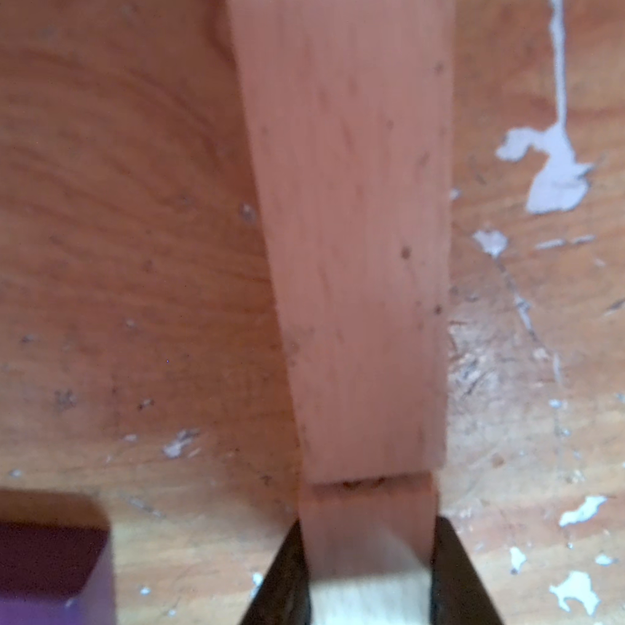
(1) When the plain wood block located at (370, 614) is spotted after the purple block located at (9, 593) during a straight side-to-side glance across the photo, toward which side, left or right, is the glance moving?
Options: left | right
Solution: right
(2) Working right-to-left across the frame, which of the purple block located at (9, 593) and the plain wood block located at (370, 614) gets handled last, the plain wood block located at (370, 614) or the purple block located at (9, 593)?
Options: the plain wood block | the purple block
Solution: the purple block
